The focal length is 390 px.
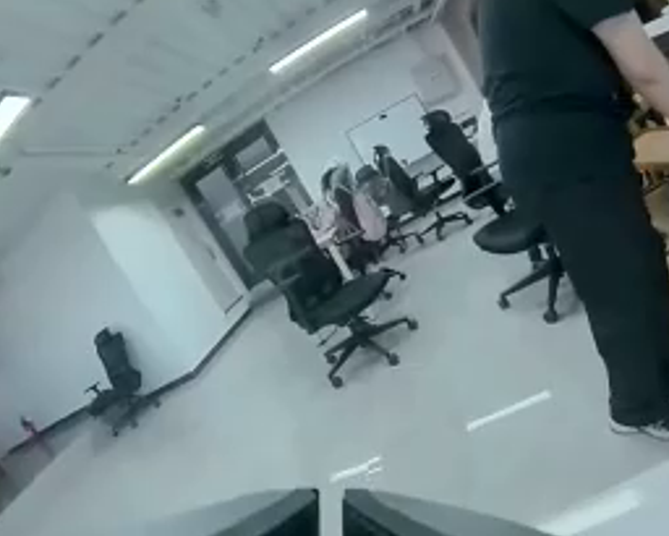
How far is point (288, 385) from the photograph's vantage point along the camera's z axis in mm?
2685

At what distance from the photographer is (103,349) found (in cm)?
403.1

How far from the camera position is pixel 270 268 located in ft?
8.099

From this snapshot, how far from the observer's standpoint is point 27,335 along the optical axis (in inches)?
160.23

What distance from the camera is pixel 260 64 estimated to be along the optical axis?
4100 millimetres

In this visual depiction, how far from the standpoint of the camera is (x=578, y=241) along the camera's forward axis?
0.825 meters

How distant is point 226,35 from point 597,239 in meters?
3.748

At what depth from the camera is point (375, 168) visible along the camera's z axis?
4.680 metres

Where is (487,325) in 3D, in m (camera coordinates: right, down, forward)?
(0.811, 0.297, 2.002)

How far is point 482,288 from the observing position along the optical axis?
8.081 feet

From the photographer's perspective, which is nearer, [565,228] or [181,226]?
[565,228]

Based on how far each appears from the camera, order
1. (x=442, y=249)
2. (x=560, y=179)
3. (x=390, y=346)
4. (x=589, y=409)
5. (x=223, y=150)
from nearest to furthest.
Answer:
(x=560, y=179), (x=589, y=409), (x=390, y=346), (x=442, y=249), (x=223, y=150)

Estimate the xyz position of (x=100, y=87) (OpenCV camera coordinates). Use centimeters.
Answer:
(-196.2, -155.8, 294.4)

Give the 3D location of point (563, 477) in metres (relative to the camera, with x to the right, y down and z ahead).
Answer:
(0.671, 0.598, 0.966)

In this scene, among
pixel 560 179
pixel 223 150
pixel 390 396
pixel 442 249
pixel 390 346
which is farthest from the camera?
pixel 223 150

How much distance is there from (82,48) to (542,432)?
11.367ft

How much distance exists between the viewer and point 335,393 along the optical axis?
2.207m

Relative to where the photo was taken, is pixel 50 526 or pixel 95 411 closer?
pixel 50 526

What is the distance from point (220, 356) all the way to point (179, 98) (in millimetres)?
2980

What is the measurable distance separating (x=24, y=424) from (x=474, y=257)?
5.735 m

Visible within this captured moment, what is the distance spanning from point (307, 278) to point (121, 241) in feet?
9.342

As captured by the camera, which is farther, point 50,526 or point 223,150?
point 223,150

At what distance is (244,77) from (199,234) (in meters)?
2.227
